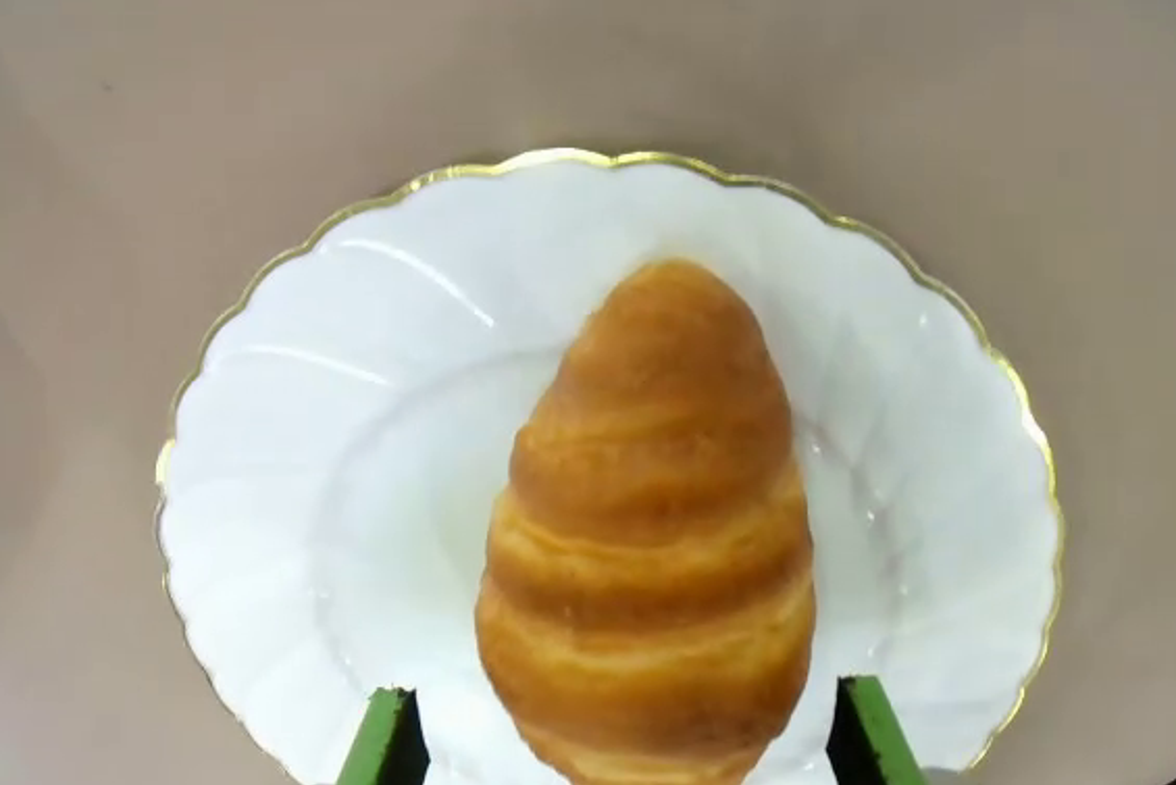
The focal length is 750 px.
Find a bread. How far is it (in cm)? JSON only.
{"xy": [648, 544], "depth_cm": 12.2}
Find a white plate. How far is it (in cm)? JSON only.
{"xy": [300, 523], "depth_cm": 16.7}
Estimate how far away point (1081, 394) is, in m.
0.14
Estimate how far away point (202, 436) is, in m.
0.15
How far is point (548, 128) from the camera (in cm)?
12.7
